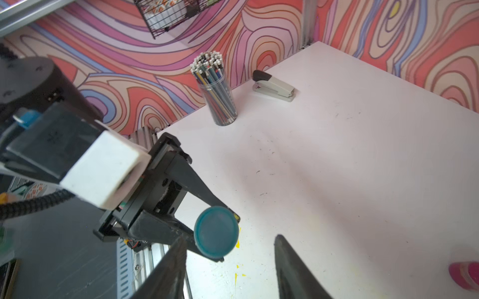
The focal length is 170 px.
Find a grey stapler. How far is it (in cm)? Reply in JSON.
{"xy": [268, 85], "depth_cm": 53.8}
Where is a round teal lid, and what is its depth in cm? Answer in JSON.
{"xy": [217, 232], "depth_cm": 12.4}
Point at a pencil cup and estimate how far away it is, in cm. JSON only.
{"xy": [217, 91], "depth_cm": 45.0}
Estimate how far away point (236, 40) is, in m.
0.599
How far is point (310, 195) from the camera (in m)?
0.362
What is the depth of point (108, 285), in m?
0.369
